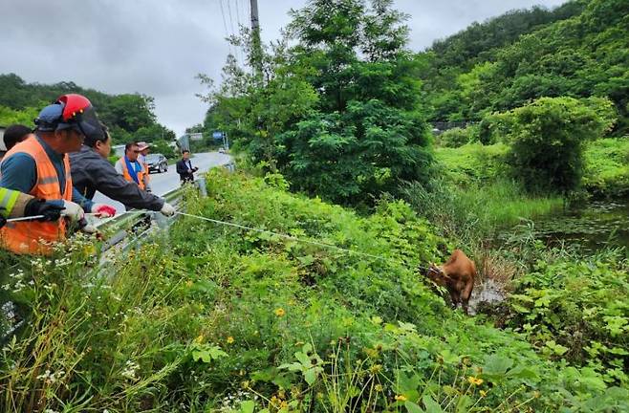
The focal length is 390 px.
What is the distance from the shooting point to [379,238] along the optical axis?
232 inches

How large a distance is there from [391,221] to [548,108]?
444 inches

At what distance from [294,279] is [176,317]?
1.52 metres

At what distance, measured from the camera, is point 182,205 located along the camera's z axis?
18.7ft

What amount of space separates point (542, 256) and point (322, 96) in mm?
7340

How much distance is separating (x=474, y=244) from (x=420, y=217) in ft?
5.39

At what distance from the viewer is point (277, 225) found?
527cm

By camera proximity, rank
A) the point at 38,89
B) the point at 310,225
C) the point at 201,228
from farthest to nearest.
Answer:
the point at 38,89 > the point at 310,225 > the point at 201,228

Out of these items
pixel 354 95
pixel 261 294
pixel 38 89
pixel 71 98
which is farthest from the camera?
pixel 38 89

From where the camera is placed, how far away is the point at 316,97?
10281 mm

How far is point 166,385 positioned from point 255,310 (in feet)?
2.22

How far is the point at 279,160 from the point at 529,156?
10.1 m

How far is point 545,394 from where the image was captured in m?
2.18

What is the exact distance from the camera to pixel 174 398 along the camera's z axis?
84.5 inches

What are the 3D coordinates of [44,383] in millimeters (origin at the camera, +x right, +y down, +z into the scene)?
(-1140, 748, 1651)

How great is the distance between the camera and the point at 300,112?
10094mm

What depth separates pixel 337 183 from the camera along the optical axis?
10523 mm

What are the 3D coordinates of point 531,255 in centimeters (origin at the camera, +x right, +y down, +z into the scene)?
(413, 94, 743)

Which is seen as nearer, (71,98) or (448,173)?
(71,98)

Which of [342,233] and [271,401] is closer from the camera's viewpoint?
[271,401]

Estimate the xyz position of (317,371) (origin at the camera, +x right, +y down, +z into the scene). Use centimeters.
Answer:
(2, 79, 187)

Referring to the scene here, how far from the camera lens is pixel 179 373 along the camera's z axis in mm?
2180

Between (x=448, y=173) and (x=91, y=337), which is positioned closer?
(x=91, y=337)
